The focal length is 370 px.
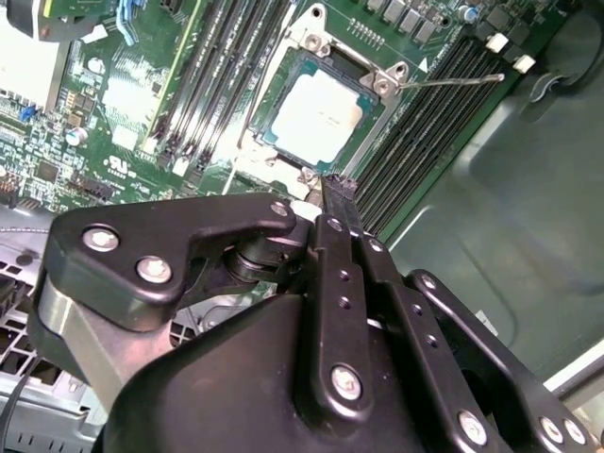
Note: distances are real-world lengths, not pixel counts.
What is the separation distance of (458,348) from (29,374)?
24.2cm

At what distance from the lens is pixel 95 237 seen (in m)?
0.071

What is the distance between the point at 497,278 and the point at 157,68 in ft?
0.682

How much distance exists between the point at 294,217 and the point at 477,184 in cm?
14.5

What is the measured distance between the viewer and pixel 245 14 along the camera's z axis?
193 mm

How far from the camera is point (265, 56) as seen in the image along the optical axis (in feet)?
0.669

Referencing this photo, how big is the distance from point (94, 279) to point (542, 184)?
0.190 meters

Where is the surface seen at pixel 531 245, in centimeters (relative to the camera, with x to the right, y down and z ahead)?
(10.3, 1.0, 16.5)

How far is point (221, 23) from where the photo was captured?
0.194 meters

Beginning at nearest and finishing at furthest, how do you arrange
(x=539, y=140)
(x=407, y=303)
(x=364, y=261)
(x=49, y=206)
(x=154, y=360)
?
(x=154, y=360), (x=407, y=303), (x=364, y=261), (x=539, y=140), (x=49, y=206)

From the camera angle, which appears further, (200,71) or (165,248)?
(200,71)

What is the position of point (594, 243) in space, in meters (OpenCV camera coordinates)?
(0.113, 0.008, 0.142)

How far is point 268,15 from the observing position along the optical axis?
0.194m

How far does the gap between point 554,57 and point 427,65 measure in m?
0.068

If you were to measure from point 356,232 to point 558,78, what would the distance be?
0.504ft

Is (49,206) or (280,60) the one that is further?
(49,206)

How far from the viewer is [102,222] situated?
7.5 centimetres

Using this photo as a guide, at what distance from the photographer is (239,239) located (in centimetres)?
10.3

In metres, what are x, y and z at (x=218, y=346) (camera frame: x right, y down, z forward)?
(-0.015, 0.022, 0.067)

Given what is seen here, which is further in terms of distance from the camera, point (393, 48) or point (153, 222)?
point (393, 48)

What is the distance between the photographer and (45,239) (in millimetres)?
276

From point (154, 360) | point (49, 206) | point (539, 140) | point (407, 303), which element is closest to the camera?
point (154, 360)

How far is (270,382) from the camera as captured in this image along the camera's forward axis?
65mm
